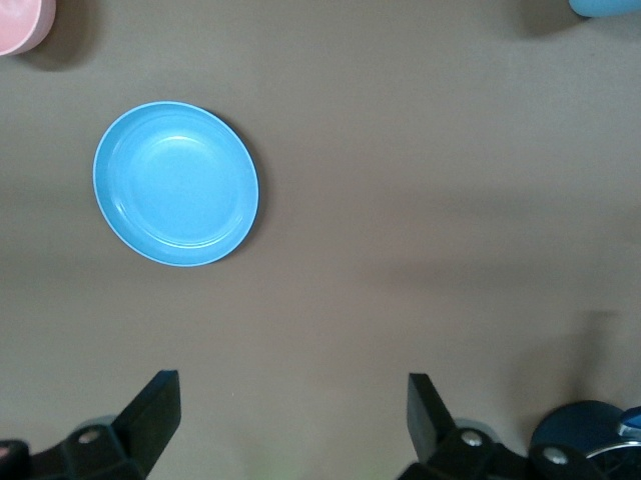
By how much, and which way, is the blue plate near (175, 184) off to the side of the gripper? Roughly is fine. -> 167 mm left
how far in front of the tool tip is the blue plate near (175, 184), along the approach
Roughly is fine. -> approximately 326 mm
How big a vertical shift, in the tool frame, aims the gripper at the blue plate near (175, 184)? Roughly is fine. -> 93 mm up
